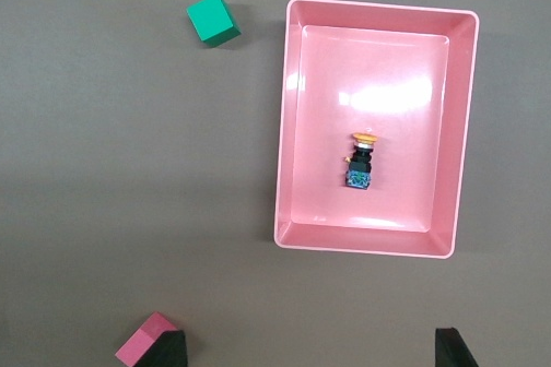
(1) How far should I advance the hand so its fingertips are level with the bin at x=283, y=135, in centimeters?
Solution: 41.5cm along the approach axis.
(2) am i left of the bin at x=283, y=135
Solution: No
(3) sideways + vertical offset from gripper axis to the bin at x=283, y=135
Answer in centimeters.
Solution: It's 6.0cm to the left and 7.4cm up.
